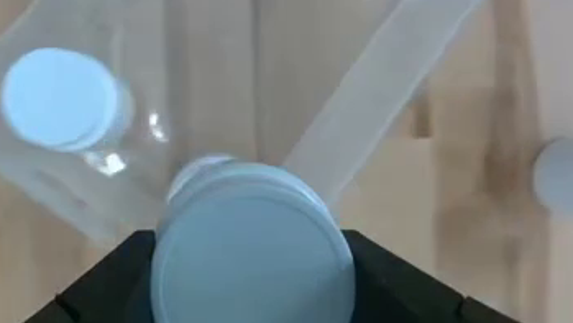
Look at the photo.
> Does the surface at column 271, row 195 or the surface at column 396, row 212 sit farther from the camera?
A: the surface at column 271, row 195
B: the surface at column 396, row 212
B
> Find the distance between the surface at column 253, row 10 and the camera.
A: 0.267 metres
B: 0.163 metres
A
> How much farther from the viewer is the surface at column 557, row 284 than the surface at column 394, row 287?
A: 0.133 metres
B: 0.210 metres
C: 0.085 metres
B
> How far apart are the surface at column 143, row 43 and the surface at column 394, row 287 in real space, point to point?
A: 0.303 metres
B: 0.212 metres
B
> How far from the camera would you say the surface at column 143, row 43 is?
A: 0.259 metres
B: 0.883 metres
C: 1.629 metres
D: 0.478 metres
A
> How far is the surface at column 504, row 307 located from the surface at column 557, row 284 (m)?
0.029 metres
> how far is the surface at column 253, row 10 from the surface at column 271, row 195 in real life
A: 0.194 metres
B: 0.578 metres
C: 0.335 metres
A
> Camera distance of the surface at column 504, row 307?
A: 0.180 metres
B: 0.112 metres
C: 0.464 metres
D: 0.289 metres
D
